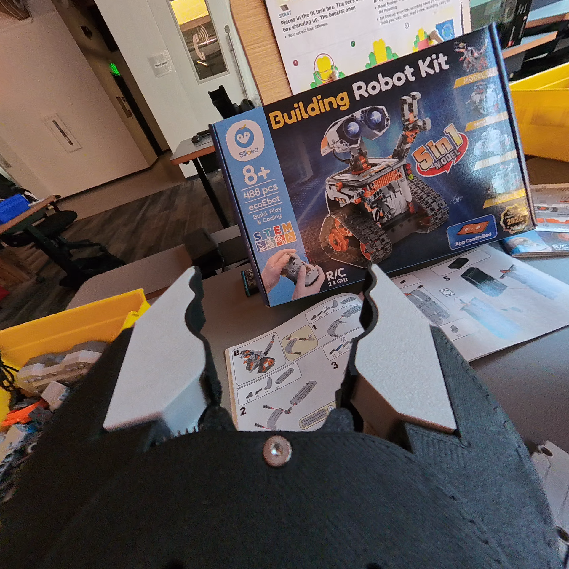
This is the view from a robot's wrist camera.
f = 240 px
The estimated distance from pixel <451, 176> to the grey table at <523, 388> is 21.5 centimeters.
The z-distance from the camera to pixel <451, 176> is 26.4 centimeters.
Behind the grey table at <523, 388>, at a greater camera distance, sits pixel <4, 204>, by 128.1 centimeters.
The z-distance from the camera to pixel <186, 102> is 353.3 centimeters.
Of the pair pixel <325, 144> and pixel <530, 345>, the one farther out is pixel <325, 144>.
The depth of pixel <15, 202> is 155.3 centimeters.
In camera coordinates, pixel <116, 368> has a depth of 7.2 centimeters.
The 3D distance between pixel <116, 368> and pixel <325, 144> comes to 28.5 centimeters.
